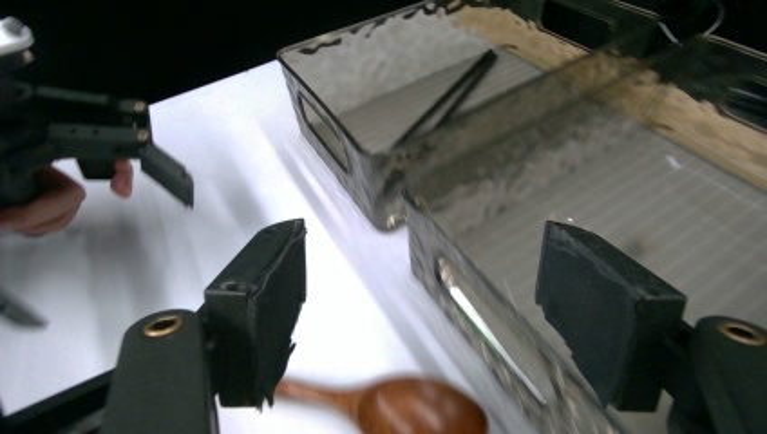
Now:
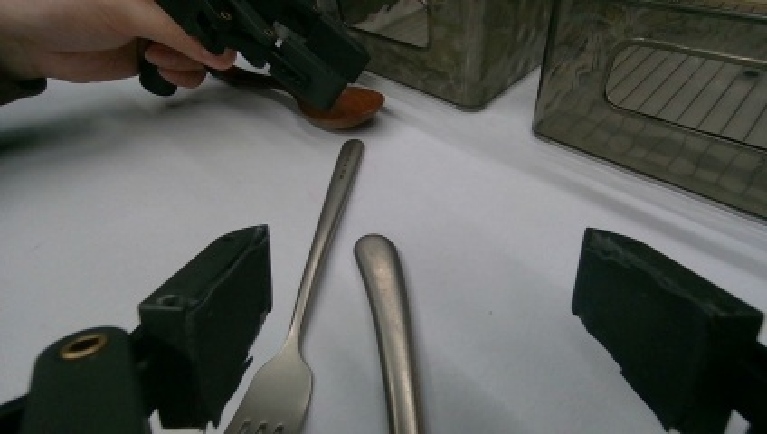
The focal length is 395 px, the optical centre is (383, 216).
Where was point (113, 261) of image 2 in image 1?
out of view
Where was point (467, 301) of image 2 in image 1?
out of view
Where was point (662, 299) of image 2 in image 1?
on the gripper
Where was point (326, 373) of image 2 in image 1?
out of view
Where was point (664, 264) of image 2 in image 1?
on the gripper
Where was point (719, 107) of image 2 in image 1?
out of view
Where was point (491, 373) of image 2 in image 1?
out of view
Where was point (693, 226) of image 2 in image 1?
out of view
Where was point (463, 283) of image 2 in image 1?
out of view
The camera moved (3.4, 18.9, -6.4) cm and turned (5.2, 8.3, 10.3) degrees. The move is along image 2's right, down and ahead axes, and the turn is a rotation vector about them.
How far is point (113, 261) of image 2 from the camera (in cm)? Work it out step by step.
Same point in image 1: out of view, so can't triangulate
Depth ≈ 19.2 cm
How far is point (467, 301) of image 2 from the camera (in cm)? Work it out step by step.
Same point in image 1: out of view, so can't triangulate
Depth ≈ 15.3 cm
